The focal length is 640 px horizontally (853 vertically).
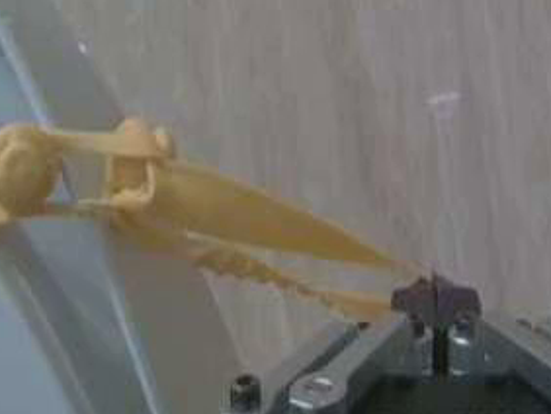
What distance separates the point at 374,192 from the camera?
60.9cm

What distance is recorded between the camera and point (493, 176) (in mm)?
579

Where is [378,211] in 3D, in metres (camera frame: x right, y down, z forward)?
(0.098, 0.003, 0.605)

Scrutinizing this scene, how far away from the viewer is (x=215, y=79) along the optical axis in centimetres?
64.6

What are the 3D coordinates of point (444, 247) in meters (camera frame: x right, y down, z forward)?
(0.160, 0.029, 0.591)

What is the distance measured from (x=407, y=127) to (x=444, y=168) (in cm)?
4.7

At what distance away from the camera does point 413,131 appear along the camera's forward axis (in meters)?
0.60

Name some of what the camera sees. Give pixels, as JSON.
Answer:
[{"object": "tag", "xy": [231, 215]}]

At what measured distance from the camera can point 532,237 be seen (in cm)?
57.0

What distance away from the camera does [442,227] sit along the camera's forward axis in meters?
0.59

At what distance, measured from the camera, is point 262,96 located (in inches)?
24.98

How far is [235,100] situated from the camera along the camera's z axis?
2.105 ft

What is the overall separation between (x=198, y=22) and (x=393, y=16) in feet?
0.64
